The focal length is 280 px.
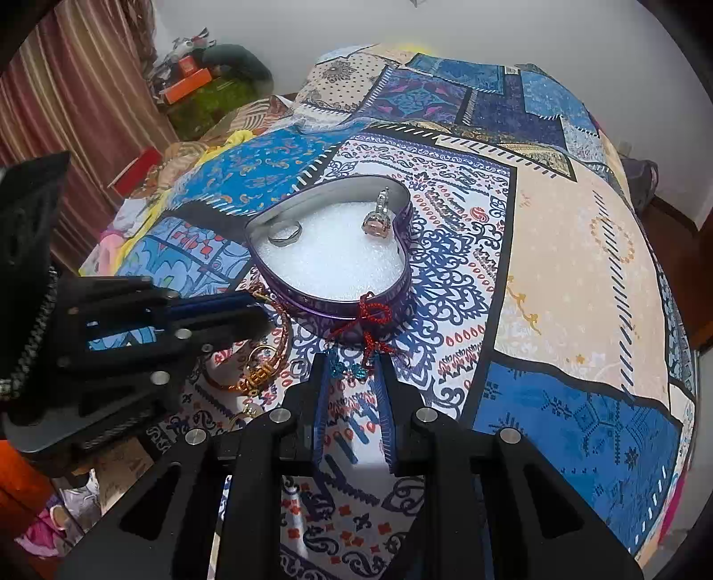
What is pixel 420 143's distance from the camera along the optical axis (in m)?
0.240

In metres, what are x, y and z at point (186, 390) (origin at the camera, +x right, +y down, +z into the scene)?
(-0.094, 0.056, 0.135)

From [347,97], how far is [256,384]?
0.568 m

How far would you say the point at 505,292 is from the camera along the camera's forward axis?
0.470ft

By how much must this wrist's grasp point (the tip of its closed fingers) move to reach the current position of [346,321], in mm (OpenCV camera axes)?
(-2, -25, -9)

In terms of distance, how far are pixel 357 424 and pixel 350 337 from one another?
0.042 m

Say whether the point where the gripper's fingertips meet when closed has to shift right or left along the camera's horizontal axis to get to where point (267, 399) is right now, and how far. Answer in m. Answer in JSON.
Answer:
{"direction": "left", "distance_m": 0.041}

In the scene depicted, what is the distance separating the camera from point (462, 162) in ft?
0.713

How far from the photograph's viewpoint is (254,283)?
178mm

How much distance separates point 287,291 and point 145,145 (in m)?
1.959

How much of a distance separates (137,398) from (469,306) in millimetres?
159

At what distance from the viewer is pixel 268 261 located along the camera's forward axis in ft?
0.453

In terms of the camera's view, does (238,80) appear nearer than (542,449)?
No

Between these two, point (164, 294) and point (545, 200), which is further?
point (545, 200)

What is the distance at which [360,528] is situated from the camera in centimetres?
7.6

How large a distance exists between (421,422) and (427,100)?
0.555 meters

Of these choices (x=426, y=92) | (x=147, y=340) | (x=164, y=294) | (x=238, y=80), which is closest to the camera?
(x=164, y=294)

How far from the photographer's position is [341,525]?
0.077 metres

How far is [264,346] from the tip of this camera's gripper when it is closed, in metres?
0.050

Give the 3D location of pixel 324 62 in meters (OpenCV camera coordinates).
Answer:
(-0.059, -0.595, 0.517)

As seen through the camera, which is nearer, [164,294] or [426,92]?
[164,294]

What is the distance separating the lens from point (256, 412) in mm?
123

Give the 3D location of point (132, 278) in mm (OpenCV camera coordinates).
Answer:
(-128, -10, 127)

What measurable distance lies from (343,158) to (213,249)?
14.5 centimetres

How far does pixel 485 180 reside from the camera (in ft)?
0.660

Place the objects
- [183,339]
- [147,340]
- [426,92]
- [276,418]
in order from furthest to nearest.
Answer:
1. [426,92]
2. [147,340]
3. [183,339]
4. [276,418]

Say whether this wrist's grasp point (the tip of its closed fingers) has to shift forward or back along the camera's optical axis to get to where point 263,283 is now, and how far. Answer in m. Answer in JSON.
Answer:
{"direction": "forward", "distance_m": 0.042}
